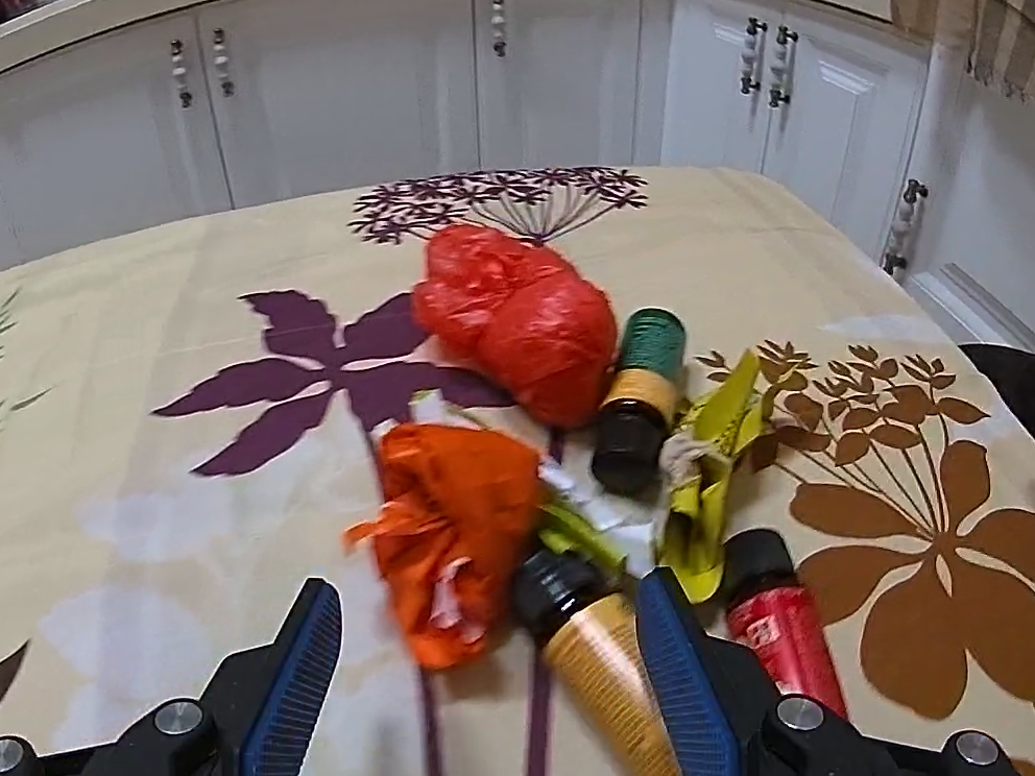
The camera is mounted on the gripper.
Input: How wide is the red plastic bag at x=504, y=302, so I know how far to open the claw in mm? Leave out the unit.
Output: 47
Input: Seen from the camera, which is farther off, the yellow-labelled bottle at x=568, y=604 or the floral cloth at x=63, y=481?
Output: floral cloth
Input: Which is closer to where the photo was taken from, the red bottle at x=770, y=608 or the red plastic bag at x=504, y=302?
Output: red bottle
